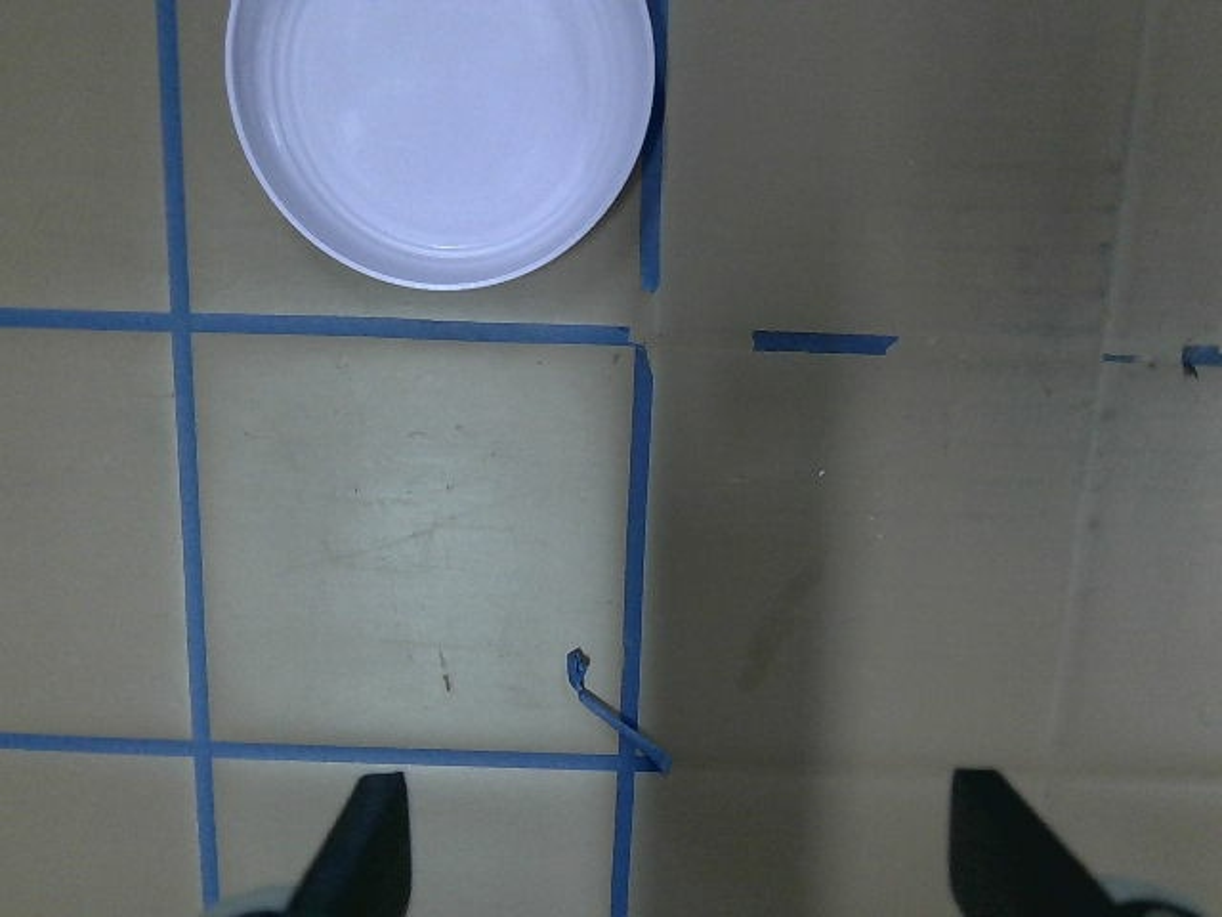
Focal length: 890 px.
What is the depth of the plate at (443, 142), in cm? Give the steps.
True span ~ 19.0 cm
Edges: (243, 145), (640, 145)
Span in pixels = 640 - 243 = 397 px
Depth = focal length * true span / span in pixels = 890 * 19.0 / 397 = 42.6 cm
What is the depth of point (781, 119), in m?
0.440
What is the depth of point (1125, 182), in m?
0.444
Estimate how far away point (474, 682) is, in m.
0.497
